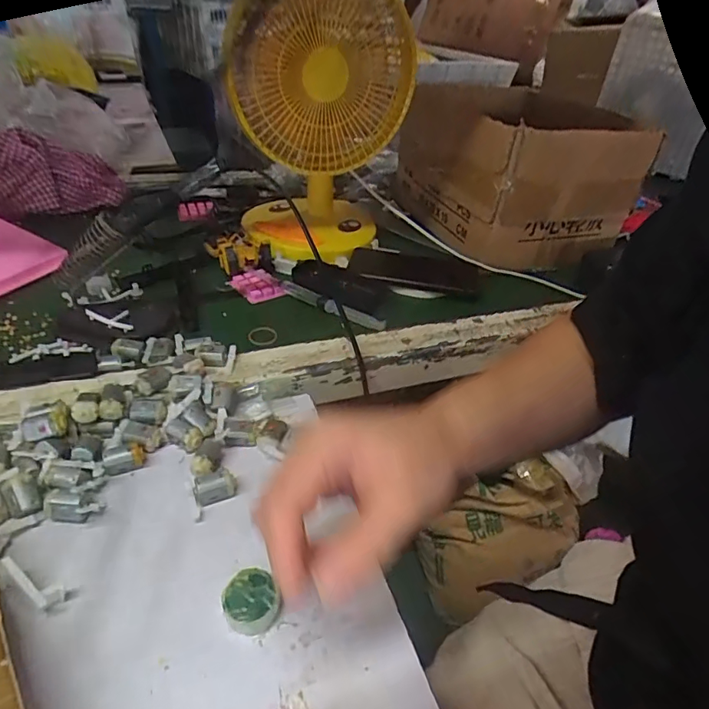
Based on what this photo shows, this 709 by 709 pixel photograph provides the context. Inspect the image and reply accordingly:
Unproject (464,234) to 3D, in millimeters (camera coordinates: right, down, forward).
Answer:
(152, -166, 691)

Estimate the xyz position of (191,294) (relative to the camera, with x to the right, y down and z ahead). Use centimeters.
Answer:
(-18.9, -7.0, 58.0)

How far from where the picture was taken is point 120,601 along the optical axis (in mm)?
308

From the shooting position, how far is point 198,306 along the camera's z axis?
1.852ft

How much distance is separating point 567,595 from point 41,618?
1.196 feet

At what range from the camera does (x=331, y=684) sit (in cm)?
27.7

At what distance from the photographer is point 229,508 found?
1.187ft

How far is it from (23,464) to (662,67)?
1.31 meters

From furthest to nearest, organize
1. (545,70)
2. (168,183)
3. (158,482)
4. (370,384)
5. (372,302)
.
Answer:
(545,70), (168,183), (372,302), (370,384), (158,482)

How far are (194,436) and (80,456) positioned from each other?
0.08 meters

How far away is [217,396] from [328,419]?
0.19 meters

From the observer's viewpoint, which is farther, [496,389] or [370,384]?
[370,384]

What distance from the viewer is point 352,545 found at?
0.751 feet

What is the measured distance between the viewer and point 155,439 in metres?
0.40

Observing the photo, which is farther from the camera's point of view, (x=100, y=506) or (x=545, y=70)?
(x=545, y=70)

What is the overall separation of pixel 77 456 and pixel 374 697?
0.26 meters

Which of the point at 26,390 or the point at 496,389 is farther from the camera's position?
the point at 26,390

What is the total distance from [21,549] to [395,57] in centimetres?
61.8

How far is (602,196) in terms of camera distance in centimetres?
66.3

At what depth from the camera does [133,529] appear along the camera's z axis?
0.34 m

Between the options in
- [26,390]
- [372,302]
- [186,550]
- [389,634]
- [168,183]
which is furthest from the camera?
[168,183]

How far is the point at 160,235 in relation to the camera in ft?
2.20

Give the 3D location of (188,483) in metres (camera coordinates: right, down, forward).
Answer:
(-0.122, 0.095, 0.368)
